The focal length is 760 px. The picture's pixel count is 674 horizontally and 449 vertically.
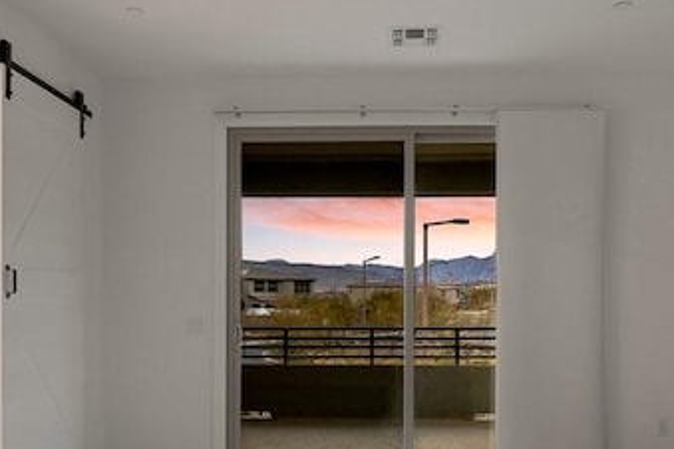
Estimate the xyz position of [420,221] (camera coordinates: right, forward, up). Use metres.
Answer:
(0.56, 5.07, 0.01)

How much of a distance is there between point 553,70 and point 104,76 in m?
2.92

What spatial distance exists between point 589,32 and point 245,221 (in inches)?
96.1

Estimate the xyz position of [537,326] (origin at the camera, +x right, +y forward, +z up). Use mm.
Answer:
(1285, 4759, -658)

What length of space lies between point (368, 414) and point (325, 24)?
8.43 feet

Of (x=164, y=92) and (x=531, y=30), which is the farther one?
(x=164, y=92)

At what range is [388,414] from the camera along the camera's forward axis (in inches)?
199

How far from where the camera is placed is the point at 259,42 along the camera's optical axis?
4.42 m

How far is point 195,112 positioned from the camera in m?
5.15

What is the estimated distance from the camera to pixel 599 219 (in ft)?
15.8

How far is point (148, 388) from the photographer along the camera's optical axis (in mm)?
4972

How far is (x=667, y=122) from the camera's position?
4.94m

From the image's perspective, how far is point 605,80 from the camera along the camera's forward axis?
4.99m

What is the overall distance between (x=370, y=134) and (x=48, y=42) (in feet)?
6.63

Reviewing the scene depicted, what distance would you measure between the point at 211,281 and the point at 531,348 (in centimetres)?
214

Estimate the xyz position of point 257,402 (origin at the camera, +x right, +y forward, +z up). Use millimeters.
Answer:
(-548, 5119, -1228)

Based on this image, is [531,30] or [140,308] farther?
[140,308]

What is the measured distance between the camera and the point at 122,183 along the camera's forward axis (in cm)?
513

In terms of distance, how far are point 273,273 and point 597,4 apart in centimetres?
258

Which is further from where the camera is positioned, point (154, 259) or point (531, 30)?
point (154, 259)

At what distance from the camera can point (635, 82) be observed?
4980 mm
